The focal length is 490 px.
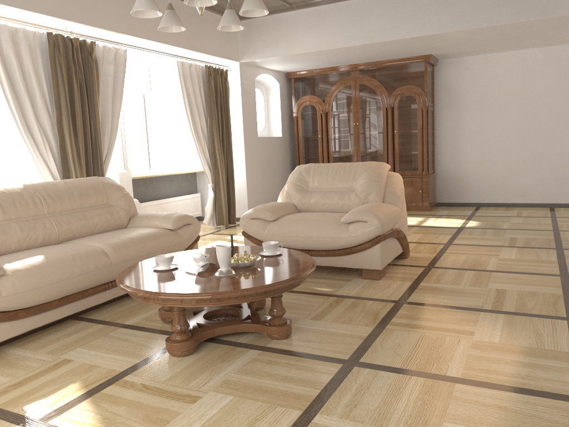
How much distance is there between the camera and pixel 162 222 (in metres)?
4.07

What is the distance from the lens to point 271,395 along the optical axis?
2.16m

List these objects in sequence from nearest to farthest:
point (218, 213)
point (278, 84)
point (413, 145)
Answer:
point (218, 213) → point (413, 145) → point (278, 84)

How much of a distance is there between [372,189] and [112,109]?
2.87 m

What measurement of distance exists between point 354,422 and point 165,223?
2.59 meters

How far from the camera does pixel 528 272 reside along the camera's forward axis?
153 inches

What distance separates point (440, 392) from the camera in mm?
2110

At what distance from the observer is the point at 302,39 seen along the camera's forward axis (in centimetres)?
654

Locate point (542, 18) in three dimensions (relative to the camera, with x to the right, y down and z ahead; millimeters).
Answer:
(2769, -2090, 5287)

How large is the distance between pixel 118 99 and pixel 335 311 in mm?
3454

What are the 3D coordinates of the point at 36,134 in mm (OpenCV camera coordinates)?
(-2210, -705, 4390)

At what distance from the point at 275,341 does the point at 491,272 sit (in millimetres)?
2076

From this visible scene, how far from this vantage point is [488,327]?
280cm

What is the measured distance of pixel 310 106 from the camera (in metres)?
8.16

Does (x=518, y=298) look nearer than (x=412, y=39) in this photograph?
Yes

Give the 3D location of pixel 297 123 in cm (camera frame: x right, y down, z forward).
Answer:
(22, -152, 837)

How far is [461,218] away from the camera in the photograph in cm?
668

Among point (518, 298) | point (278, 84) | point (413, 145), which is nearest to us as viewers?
point (518, 298)

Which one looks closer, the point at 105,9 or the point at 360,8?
the point at 105,9

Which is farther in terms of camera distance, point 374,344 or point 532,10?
point 532,10

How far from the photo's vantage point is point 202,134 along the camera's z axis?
6542mm

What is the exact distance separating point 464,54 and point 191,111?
4.11 metres

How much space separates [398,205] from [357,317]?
1.59 m
